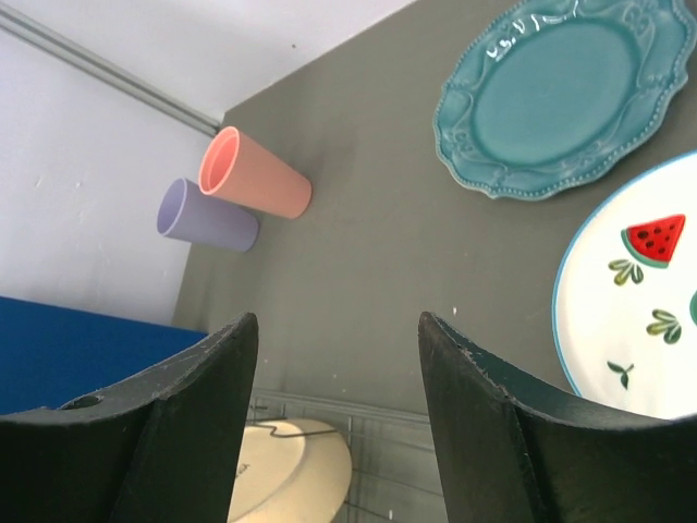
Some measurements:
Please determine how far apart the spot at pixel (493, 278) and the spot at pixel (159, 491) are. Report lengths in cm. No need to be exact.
approx. 33 cm
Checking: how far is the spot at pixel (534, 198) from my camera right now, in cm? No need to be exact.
approx. 33 cm
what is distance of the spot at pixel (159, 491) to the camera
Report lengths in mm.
approx. 70 mm
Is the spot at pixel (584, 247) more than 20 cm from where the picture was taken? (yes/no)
yes
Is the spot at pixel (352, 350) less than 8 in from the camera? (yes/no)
no
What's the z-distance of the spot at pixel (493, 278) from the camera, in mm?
approx. 362 mm
